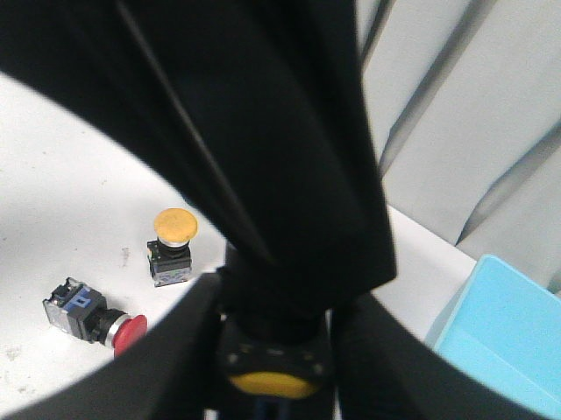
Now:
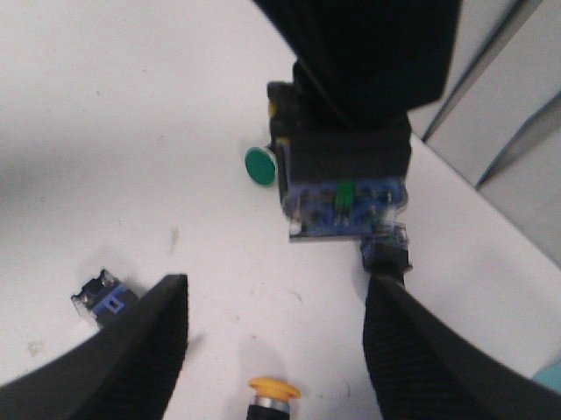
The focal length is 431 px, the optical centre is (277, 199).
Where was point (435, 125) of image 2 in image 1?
hidden
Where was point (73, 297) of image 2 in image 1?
[44, 301]
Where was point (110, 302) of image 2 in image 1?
[78, 300]
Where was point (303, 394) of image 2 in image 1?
hidden
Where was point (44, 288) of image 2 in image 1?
[14, 306]
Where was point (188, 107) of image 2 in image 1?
[125, 154]
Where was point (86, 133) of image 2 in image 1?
[37, 182]
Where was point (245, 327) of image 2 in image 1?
hidden
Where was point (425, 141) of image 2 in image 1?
hidden
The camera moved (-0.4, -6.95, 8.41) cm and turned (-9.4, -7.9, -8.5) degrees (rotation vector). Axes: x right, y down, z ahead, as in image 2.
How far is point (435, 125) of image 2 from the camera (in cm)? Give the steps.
Match in image 1: hidden, so can't triangulate
Depth by eye ≈ 49.1 cm
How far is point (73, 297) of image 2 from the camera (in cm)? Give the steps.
Match in image 1: (44, 301)
Lens distortion: small
Without the rotation = (44, 301) rotated by (9.4, 7.9, 8.5) degrees = (113, 196)
Disparity in y = 196 − 297 = -101 px
Pixels from centre = 196 − 199 = -3 px
Depth = (focal length × move down − pixels from centre × move ahead) ÷ disparity = (431 × (-6.95) − (-3) × 8.41) ÷ (-101) = (-2995.45 − (-25.23)) ÷ (-101) = -2970.22 ÷ (-101) = 29.4 cm
